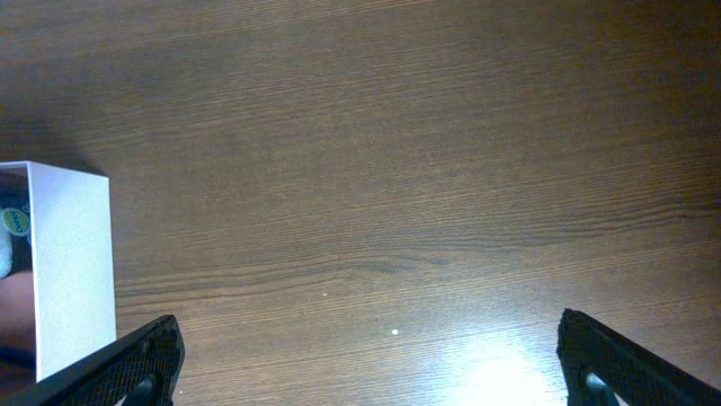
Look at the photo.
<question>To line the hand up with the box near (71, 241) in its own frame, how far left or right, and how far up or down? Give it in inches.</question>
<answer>To line the gripper up with the box near (71, 241) in its own frame, it should move 9.6 inches left and 3.5 inches down.</answer>
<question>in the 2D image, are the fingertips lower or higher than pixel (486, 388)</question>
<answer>In the 2D image, the fingertips appear higher than pixel (486, 388).</answer>
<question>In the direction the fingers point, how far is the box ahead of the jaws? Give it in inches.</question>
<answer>For the fingertips to be even with the box, the arm must advance 7.6 inches.</answer>
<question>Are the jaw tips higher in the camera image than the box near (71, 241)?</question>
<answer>No.</answer>
